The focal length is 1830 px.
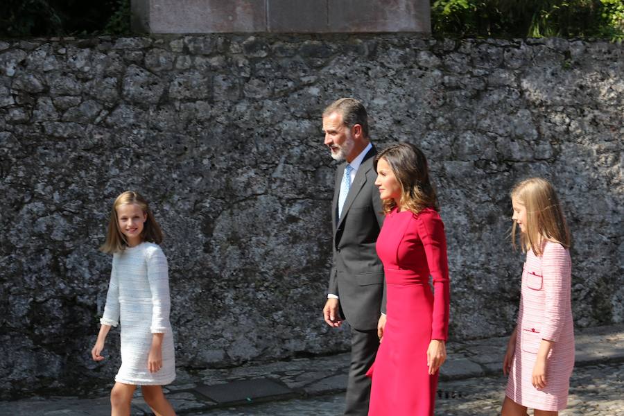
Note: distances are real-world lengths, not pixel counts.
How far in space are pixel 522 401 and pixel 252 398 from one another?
11.4ft

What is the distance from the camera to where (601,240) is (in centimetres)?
1378

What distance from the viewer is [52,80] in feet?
37.7

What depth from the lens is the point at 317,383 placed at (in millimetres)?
11352

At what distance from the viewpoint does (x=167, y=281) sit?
8609mm

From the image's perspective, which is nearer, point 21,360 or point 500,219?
point 21,360

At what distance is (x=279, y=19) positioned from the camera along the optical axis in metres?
12.5

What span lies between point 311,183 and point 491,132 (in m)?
1.60

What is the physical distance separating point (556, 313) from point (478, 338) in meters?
5.93

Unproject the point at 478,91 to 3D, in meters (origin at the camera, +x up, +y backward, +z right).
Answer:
(0.85, -13.34, 1.21)

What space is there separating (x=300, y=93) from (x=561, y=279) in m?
5.35

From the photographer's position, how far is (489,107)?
43.9 feet

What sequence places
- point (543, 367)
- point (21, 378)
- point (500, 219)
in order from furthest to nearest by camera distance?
point (500, 219)
point (21, 378)
point (543, 367)

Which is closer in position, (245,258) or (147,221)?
(147,221)

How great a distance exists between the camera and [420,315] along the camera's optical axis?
7465 mm

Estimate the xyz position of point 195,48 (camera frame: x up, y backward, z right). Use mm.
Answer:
(1058, -12156, -772)

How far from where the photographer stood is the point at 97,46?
1170 centimetres

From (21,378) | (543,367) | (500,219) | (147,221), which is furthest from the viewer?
(500,219)

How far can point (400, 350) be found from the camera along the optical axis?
24.5 feet

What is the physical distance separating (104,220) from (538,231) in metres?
4.66

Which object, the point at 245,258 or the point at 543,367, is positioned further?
the point at 245,258

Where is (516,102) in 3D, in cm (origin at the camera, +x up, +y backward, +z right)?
(78, -1348, 151)

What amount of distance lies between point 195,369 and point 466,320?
2224 millimetres
